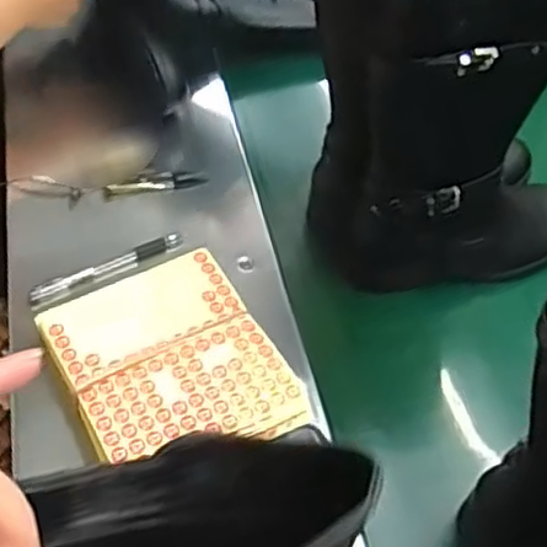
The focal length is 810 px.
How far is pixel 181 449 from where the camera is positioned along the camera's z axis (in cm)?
27.7

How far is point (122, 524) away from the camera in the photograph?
0.285 meters

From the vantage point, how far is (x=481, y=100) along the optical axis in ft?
1.991

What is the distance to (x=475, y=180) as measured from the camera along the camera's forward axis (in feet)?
2.253

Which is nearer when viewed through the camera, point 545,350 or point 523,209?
point 545,350

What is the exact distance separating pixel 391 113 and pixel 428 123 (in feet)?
0.104

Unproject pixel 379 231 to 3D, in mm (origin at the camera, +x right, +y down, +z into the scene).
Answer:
(89, -36, 693)

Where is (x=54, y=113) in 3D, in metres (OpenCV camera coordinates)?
(-0.277, -0.203, 1.003)

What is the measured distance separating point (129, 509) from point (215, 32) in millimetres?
714

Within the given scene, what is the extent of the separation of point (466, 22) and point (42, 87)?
63.0 cm

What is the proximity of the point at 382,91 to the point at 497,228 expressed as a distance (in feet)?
0.650

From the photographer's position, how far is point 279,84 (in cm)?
98.2

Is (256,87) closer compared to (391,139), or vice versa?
(391,139)

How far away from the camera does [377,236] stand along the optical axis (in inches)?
27.48

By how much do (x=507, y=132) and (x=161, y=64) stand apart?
0.355 metres

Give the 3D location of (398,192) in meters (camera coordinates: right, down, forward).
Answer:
(0.102, -0.067, 0.670)

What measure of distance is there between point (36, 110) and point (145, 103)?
0.154 m

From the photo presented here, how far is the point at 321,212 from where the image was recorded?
78.8cm

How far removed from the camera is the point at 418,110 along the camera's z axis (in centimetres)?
60.4

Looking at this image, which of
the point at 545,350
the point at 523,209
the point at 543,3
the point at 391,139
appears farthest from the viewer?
the point at 523,209

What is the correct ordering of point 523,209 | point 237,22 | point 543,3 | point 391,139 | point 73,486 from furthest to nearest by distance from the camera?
point 237,22
point 523,209
point 391,139
point 543,3
point 73,486

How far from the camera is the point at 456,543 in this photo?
630mm

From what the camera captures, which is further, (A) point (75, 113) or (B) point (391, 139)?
(A) point (75, 113)
